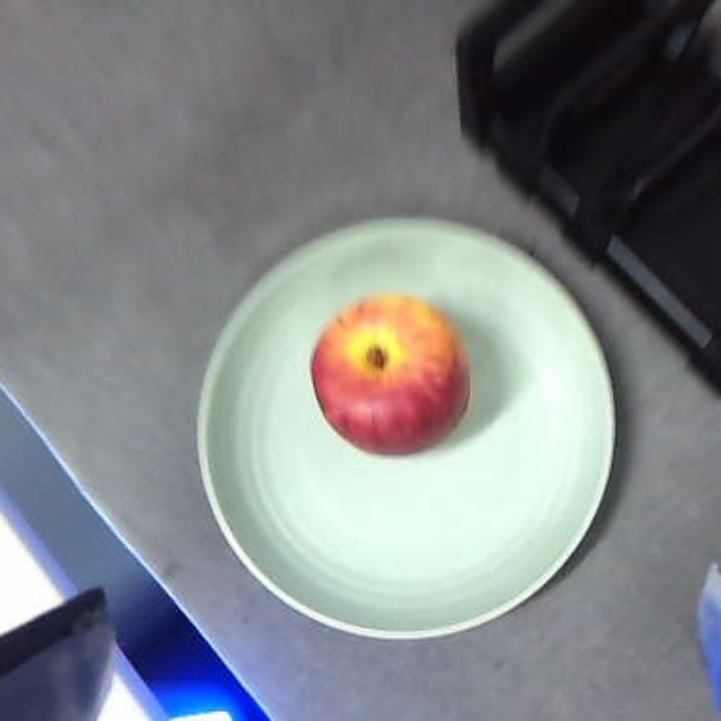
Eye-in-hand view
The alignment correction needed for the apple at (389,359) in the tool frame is 1.0 cm left and 2.4 cm down.
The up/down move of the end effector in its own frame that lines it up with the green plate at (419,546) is 12.5 cm down.
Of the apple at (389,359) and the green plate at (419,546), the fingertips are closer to the apple.
